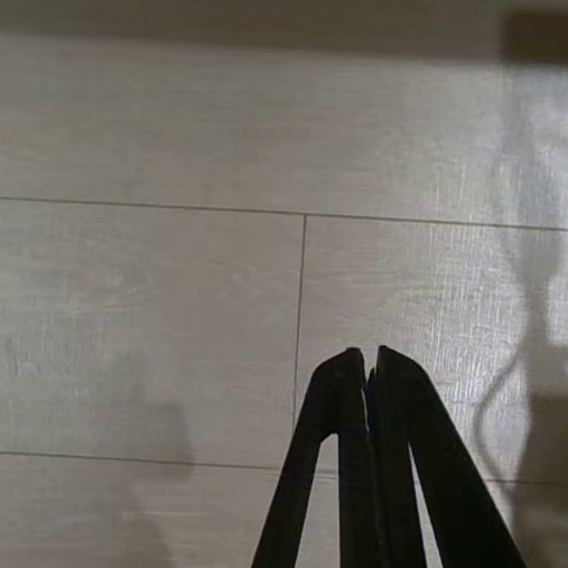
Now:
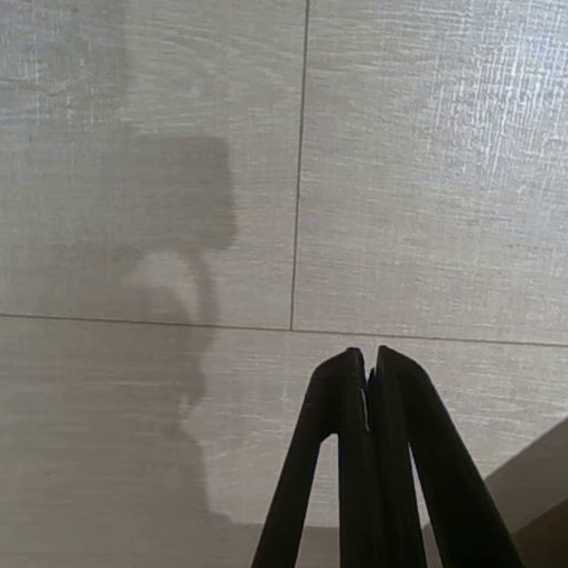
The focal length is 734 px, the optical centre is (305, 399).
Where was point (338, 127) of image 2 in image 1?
[325, 318]
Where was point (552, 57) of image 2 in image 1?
[470, 272]
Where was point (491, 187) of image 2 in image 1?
[436, 359]
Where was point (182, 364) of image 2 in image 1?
[203, 496]
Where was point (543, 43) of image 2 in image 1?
[462, 264]
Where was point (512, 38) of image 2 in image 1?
[441, 261]
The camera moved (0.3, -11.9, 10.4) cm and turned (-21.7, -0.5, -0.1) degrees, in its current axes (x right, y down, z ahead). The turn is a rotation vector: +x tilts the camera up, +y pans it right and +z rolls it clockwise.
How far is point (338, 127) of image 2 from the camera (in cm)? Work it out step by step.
Match in image 1: (325, 318)
Lens distortion: small
With the camera's turn undone = (325, 318) rotated by (21.7, 0.5, 0.1) degrees = (335, 9)
Parallax in y = 9 - 127 = -118 px
Pixels from centre = 9 - 399 = -390 px
Depth = (focal length * move down - pixels from centre * move ahead) / parallax = (734 * (-11.9) - (-390) * 10.4) / (-118) = (-8734.6 - (-4056)) / (-118) = -4678.6 / (-118) = 39.6 cm
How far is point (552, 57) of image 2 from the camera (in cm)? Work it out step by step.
Match in image 1: (470, 272)
Lens distortion: small
With the camera's turn undone = (470, 272) rotated by (21.7, 0.5, 0.1) degrees = (504, -51)
Parallax in y = -51 - 57 = -108 px
Pixels from centre = -51 - 399 = -450 px
Depth = (focal length * move down - pixels from centre * move ahead) / parallax = (734 * (-11.9) - (-450) * 10.4) / (-108) = (-8734.6 - (-4680)) / (-108) = -4054.6 / (-108) = 37.5 cm
